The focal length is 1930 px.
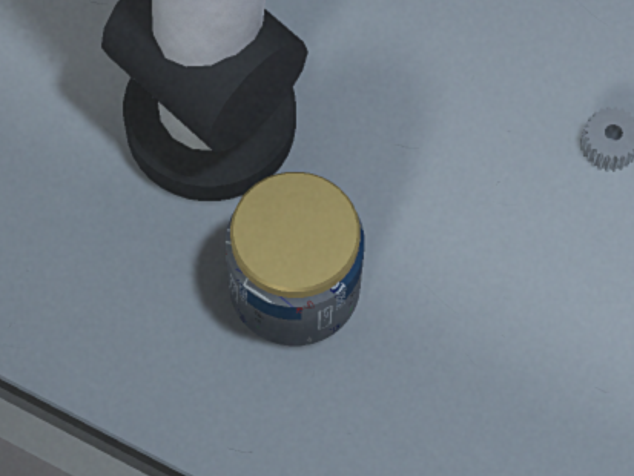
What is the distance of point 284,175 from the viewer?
1.242m

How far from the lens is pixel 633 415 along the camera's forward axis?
4.254ft

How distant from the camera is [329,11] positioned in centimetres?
140.5

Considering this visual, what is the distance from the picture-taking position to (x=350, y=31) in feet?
4.589

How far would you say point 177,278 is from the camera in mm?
1327

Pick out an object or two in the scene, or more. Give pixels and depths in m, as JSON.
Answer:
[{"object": "jar", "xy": [295, 258], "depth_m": 1.222}, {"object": "gear", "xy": [616, 131], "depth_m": 1.358}]

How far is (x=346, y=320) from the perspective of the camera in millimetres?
1305

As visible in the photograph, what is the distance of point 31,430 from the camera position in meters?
1.100
